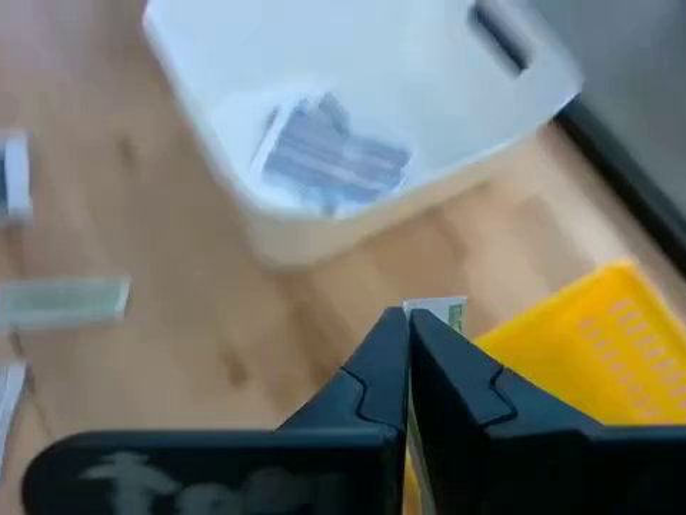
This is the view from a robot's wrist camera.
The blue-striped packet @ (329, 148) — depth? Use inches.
Somewhere near 11.4 inches.
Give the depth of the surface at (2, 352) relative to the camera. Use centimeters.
22.3 centimeters or so.
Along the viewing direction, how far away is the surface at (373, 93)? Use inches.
12.4 inches from the camera.
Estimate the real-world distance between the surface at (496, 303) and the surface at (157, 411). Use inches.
Straight line: 7.4 inches.
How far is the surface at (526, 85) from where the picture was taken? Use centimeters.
Depth: 26.8 centimeters.
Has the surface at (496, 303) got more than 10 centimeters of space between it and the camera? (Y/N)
Y
